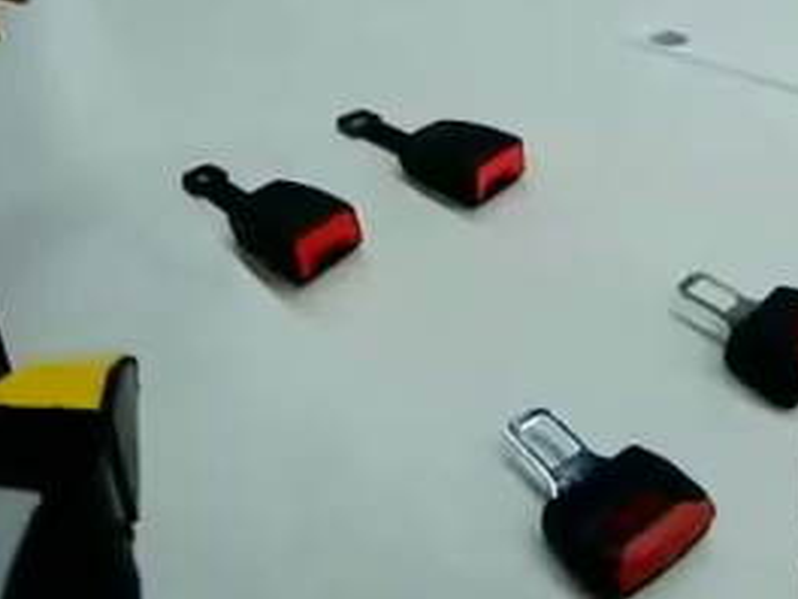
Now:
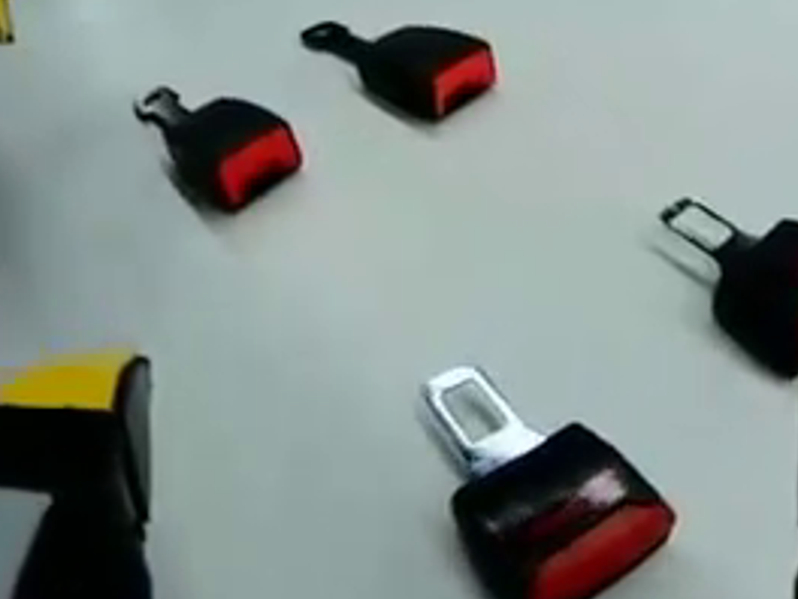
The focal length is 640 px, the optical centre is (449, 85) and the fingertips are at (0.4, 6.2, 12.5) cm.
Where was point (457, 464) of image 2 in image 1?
[538, 486]
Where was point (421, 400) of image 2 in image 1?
[503, 440]
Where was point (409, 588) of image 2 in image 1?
[506, 585]
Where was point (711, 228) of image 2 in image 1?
[720, 296]
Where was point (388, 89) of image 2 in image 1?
[430, 176]
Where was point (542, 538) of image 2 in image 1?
[620, 530]
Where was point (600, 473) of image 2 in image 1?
[658, 479]
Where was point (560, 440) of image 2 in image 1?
[623, 458]
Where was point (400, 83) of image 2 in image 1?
[442, 172]
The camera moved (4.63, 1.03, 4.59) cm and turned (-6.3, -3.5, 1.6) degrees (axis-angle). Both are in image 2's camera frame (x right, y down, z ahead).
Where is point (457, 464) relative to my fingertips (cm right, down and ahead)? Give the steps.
In image 1: (538, 486)
Lens distortion: too large to triangulate
Depth ~ 17.4 cm
Right of the camera ~ 0.3 cm
Down from the camera ~ 11.8 cm
Offset = (right, down, depth) - fingertips = (0.3, 11.8, 17.4) - (0.4, 6.2, 12.5) = (-0.1, 5.6, 4.9) cm
Between the fingers? no
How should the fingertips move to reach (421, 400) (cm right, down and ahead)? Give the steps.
In image 1: (503, 440)
Lens distortion: noticeable, but triangulation still works here
Corrected for the turn = (503, 440) rotated by (6.3, 3.5, -1.6) degrees = (547, 353)
Parallax in x = 547 - 421 = 126 px
Pixels from centre = 547 - 449 = 98 px
Depth = (focal length * move right - pixels from centre * move ahead) / parallax = (640 * 4.63 - 98 * 4.59) / 126 = (2963.2 - 449.82) / 126 = 2513.38 / 126 = 19.9 cm
Right of the camera ~ -0.9 cm
Down from the camera ~ 10.7 cm
Offset = (right, down, depth) - fingertips = (-0.9, 10.7, 19.9) - (0.4, 6.2, 12.5) = (-1.3, 4.5, 7.4) cm
Between the fingers? no
